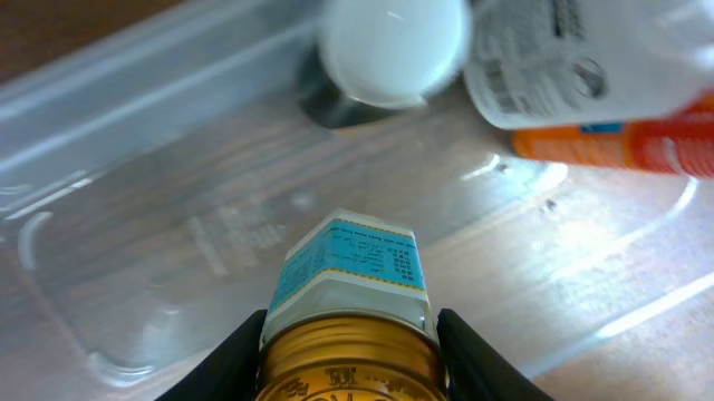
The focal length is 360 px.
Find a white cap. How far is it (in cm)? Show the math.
Position in the image: (393, 40)
Opposite edges: (320, 54), (465, 54)
Span in pixels = 465 - 320 = 145 px
Actual span ~ 3.2 cm
Distance = focal length * actual span / span in pixels = 360 * 3.2 / 145 = 7.9 cm
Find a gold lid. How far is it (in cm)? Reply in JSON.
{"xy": [348, 358], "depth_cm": 6.8}
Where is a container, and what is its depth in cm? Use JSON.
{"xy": [581, 61], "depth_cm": 10.9}
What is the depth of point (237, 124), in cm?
18.6
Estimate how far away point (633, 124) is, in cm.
12.0
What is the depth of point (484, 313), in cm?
22.0
